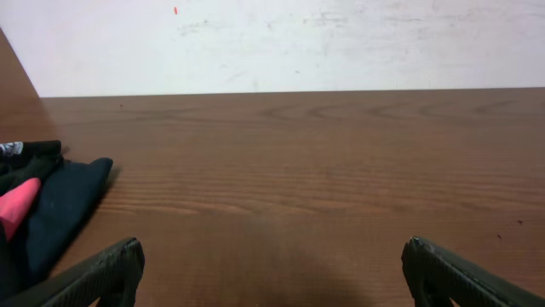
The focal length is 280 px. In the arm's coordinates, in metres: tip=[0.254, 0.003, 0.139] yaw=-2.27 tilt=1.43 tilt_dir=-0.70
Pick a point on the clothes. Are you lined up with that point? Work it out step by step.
Clothes: at (51, 209)
Going straight down, the gripper lands: below the image
Error right in the image ≈ -0.243 m
Error up in the image ≈ 0.150 m
Image right, in the arm's axes = (cos(yaw), sin(yaw)) = (cos(-2.27), sin(-2.27)) = (-0.644, -0.765)
Image up, in the arm's axes = (-sin(yaw), cos(yaw)) = (0.765, -0.644)
Move = error right × image right + error up × image up = -0.243 × (-0.644, -0.765) + 0.150 × (0.765, -0.644) = (0.271, 0.089) m
New position = tip + move = (0.254, 0.003) + (0.271, 0.089) = (0.525, 0.092) m
Length of the move = √(0.271² + 0.089²) = 0.285 m
Lined up (within 0.02 m)? 0.285 ≥ 0.02, so no
